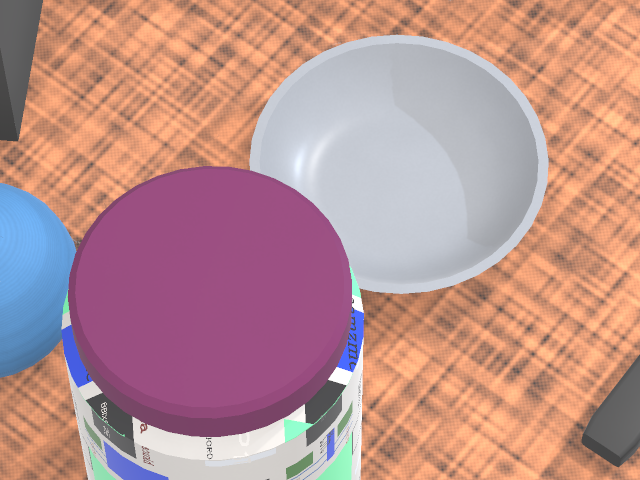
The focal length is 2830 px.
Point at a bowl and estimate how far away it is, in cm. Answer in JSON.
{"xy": [408, 158], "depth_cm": 85.1}
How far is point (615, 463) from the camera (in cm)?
80.5
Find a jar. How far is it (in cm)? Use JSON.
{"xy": [215, 334], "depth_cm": 69.7}
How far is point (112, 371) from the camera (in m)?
0.69
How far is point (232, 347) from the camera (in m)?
0.69
